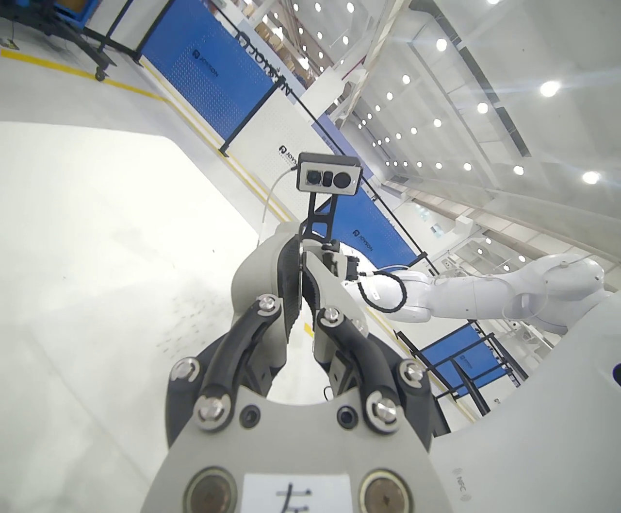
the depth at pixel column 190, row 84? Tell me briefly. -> About 2.669 metres.
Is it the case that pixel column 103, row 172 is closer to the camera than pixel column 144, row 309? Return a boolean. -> false
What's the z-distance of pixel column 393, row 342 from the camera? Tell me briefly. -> 3.400 metres.
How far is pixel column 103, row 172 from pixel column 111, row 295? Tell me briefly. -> Approximately 0.227 metres.
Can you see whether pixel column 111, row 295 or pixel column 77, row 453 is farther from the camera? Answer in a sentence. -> Pixel column 111, row 295 is farther.
